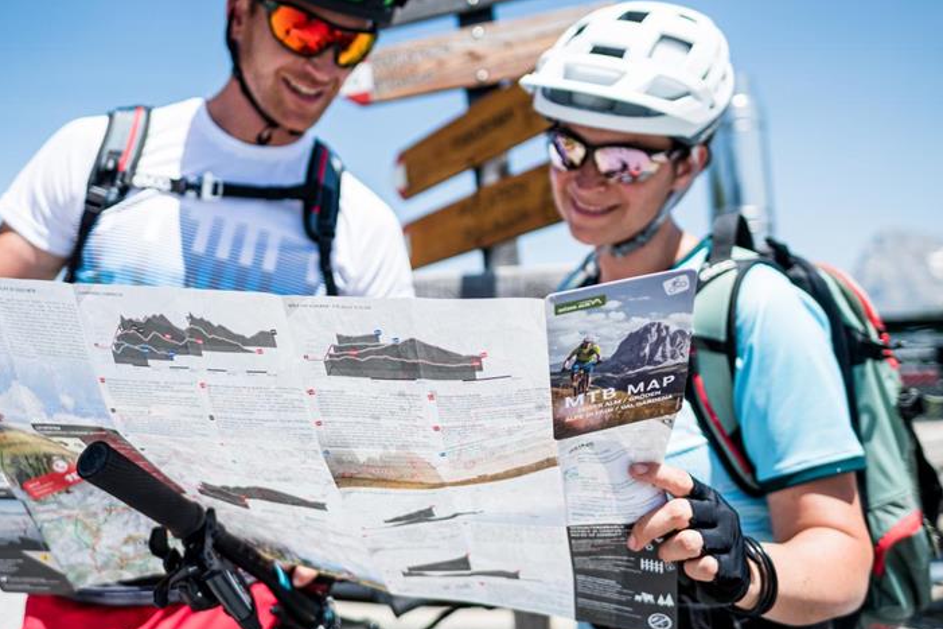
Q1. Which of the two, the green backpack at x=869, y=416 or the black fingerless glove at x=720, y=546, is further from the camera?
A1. Farther: the green backpack

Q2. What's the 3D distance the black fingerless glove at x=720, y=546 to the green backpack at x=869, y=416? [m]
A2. About 0.404 m.

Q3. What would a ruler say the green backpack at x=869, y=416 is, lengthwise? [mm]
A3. It measures roughly 503 mm.

